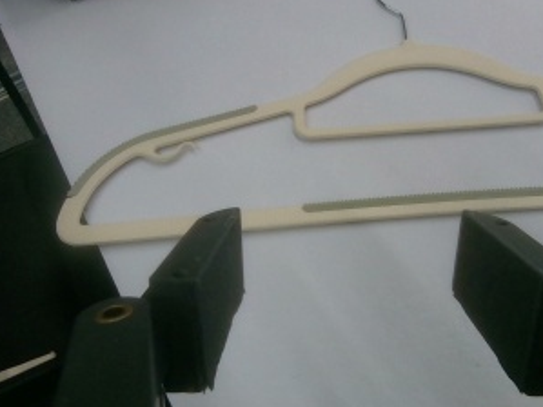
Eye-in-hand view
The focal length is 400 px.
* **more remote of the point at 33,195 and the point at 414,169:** the point at 33,195
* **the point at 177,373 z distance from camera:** 0.073 meters
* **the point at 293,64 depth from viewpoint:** 0.269 meters
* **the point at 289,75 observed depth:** 0.265 meters
